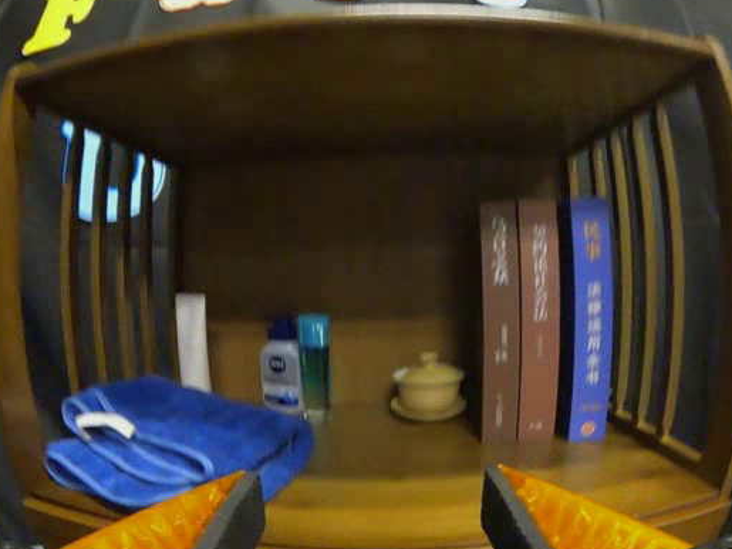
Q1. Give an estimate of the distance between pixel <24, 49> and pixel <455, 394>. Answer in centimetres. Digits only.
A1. 152.3

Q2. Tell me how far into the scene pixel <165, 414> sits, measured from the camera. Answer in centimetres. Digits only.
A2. 35.8

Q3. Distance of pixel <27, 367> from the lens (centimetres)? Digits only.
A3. 29.3

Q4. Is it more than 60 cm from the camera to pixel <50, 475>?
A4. nope

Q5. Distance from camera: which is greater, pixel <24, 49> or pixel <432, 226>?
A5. pixel <24, 49>

